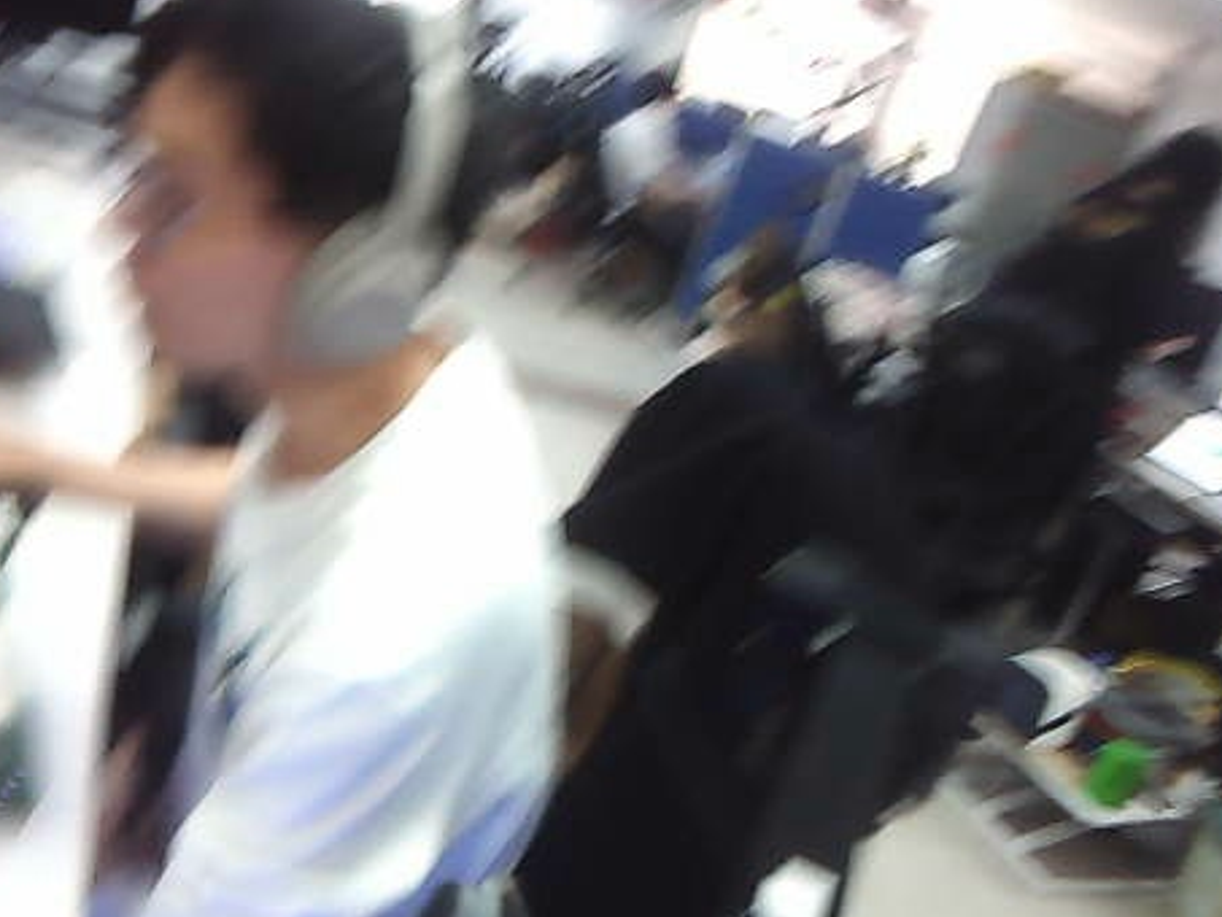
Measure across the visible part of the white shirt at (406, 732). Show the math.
Real size ≈ 28.0 cm
Endpoints: (199, 671), (549, 775)
Size in pixels = √((549 - 199)² + (775 - 671)²) = 365 px
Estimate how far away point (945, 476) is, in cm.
356.6
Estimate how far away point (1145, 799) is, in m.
2.673
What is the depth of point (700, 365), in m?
1.102
